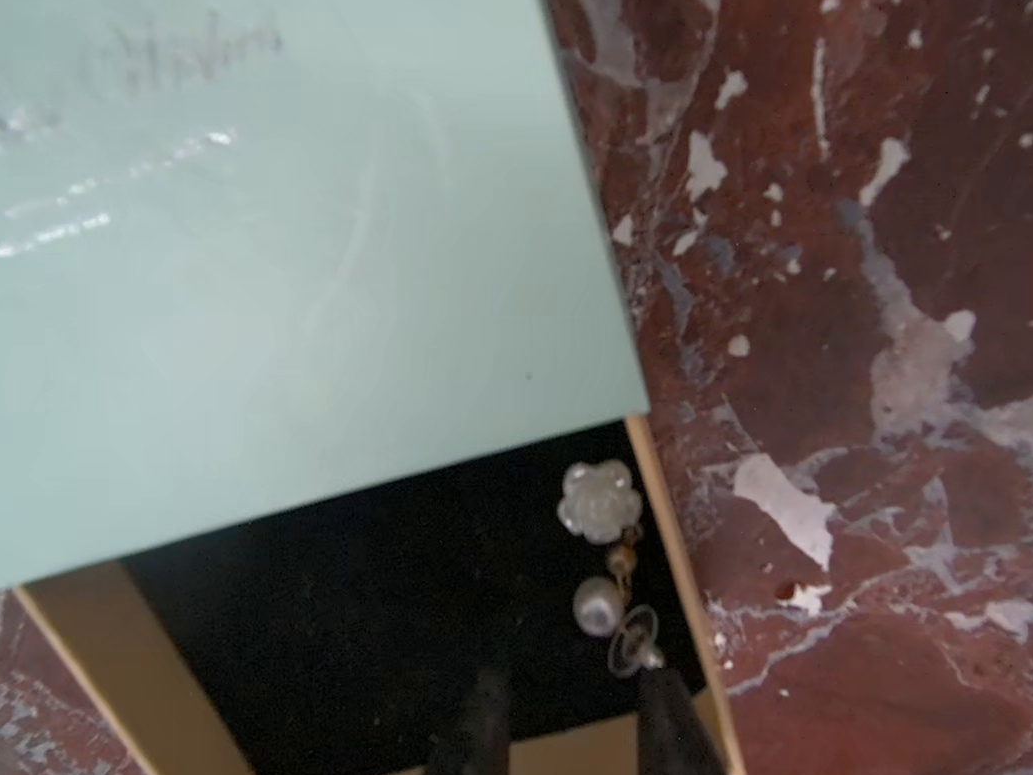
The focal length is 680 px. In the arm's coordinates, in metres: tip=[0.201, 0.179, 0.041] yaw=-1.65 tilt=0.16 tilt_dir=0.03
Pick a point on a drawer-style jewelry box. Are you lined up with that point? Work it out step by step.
Drawer-style jewelry box: pixel (128, 122)
Where the gripper would land: (573, 627)
Offset right in the image ≈ -0.046 m
Offset up in the image ≈ 0.074 m
Image right, in the arm's axes = (cos(yaw), sin(yaw)) = (cos(-1.65), sin(-1.65)) = (-0.079, -0.997)
Image up, in the arm's axes = (-sin(yaw), cos(yaw)) = (0.997, -0.079)
Move = offset right × image right + offset up × image up = -0.046 × (-0.079, -0.997) + 0.074 × (0.997, -0.079) = (0.077, 0.040) m
New position = tip + move = (0.201, 0.179) + (0.077, 0.040) = (0.278, 0.219) m
Length of the move = √(0.077² + 0.040²) = 0.087 m
Lined up (within 0.02 m)? 0.087 ≥ 0.02, so no
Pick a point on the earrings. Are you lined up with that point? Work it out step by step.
Earrings: pixel (602, 529)
Where the gripper would land: (573, 627)
Offset right in the image ≈ 0.003 m
Offset up in the image ≈ 0.020 m
Image right, in the arm's axes = (cos(yaw), sin(yaw)) = (cos(-1.65), sin(-1.65)) = (-0.079, -0.997)
Image up, in the arm's axes = (-sin(yaw), cos(yaw)) = (0.997, -0.079)
Move = offset right × image right + offset up × image up = 0.003 × (-0.079, -0.997) + 0.020 × (0.997, -0.079) = (0.020, -0.005) m
New position = tip + move = (0.201, 0.179) + (0.020, -0.005) = (0.221, 0.174) m
Length of the move = √(0.020² + (-0.005)²) = 0.021 m
Lined up (within 0.02 m)? 0.021 ≥ 0.02, so no
